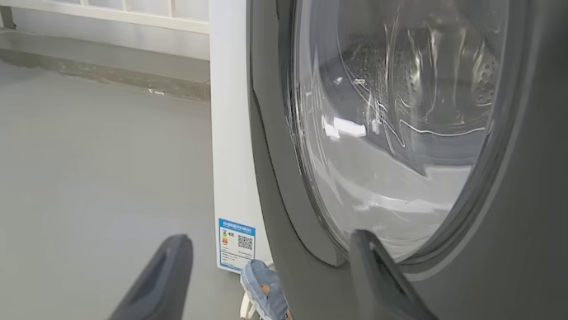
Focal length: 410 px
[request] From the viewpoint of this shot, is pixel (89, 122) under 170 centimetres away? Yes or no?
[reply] Yes
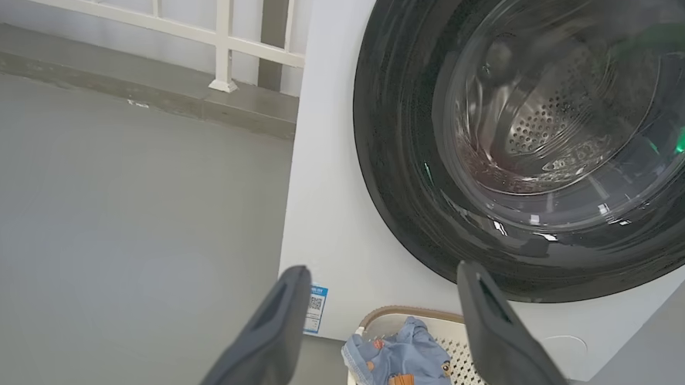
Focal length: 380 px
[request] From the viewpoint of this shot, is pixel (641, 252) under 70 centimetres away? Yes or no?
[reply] Yes
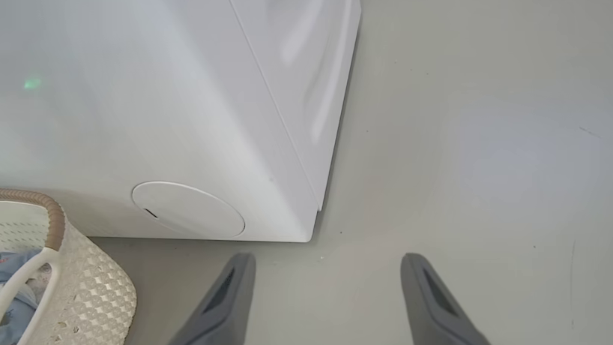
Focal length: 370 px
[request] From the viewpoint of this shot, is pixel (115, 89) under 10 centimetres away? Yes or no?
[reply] No
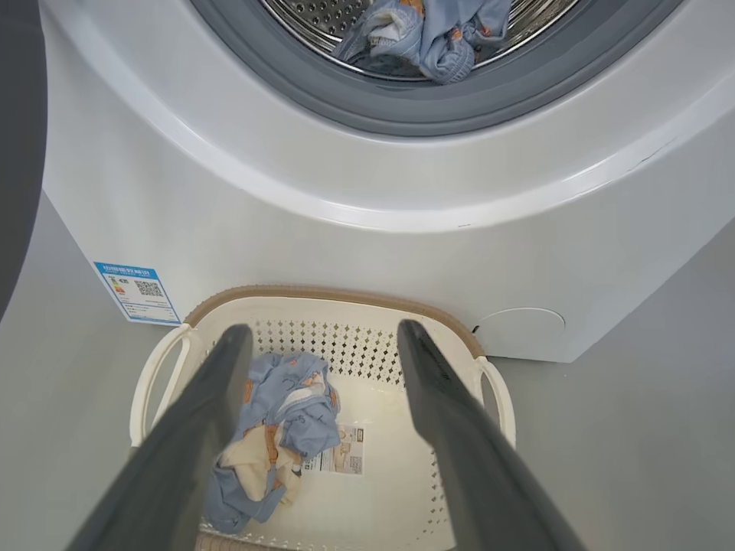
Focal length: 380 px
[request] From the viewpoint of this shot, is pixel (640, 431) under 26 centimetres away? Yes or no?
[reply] No
